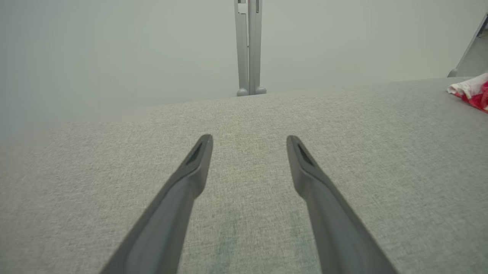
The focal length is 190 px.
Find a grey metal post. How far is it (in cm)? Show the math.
Position in the image: (249, 50)
Edge pixels: (236, 48), (260, 47)
Size in pixels = √((260 − 236)² + (48 − 47)²) = 24 px
Real size ≈ 7.4 cm
Depth = focal length × real size / size in pixels = 190 × 7.4 / 24 = 58.6 cm
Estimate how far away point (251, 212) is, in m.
0.14
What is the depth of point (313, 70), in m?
0.66
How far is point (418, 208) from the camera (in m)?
0.14
